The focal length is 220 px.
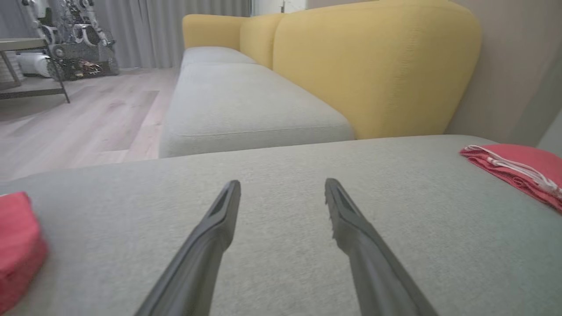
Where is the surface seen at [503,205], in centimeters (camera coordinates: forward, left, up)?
(28.1, -30.5, -5.2)

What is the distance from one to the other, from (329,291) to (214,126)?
472 mm

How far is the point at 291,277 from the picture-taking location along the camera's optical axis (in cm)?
18.2

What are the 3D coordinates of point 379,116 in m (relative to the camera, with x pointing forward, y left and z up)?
(0.641, -0.295, 0.156)

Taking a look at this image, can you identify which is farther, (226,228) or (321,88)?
(321,88)

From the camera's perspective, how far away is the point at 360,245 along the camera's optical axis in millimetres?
70

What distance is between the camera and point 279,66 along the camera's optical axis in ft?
4.41

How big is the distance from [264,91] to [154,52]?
3.20m

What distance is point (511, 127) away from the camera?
0.58 metres

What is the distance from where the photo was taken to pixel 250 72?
1.11 m

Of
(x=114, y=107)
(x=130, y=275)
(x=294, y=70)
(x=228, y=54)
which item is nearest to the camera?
(x=130, y=275)

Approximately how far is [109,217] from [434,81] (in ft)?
2.53

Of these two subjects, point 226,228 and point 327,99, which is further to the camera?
point 327,99

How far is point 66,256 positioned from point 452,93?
892 mm

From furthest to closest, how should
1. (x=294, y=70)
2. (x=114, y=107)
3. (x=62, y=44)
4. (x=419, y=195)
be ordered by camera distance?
(x=62, y=44)
(x=114, y=107)
(x=294, y=70)
(x=419, y=195)

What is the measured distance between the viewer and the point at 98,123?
1324 millimetres

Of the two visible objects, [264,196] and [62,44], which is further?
[62,44]

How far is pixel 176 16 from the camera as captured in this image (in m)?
2.90

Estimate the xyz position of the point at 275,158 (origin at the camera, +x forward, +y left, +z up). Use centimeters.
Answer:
(35.8, 1.0, 1.5)

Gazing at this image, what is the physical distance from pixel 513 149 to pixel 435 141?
13.4cm

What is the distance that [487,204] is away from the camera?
0.28m

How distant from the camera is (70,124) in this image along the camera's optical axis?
129.2cm

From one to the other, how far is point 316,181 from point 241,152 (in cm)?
15.3
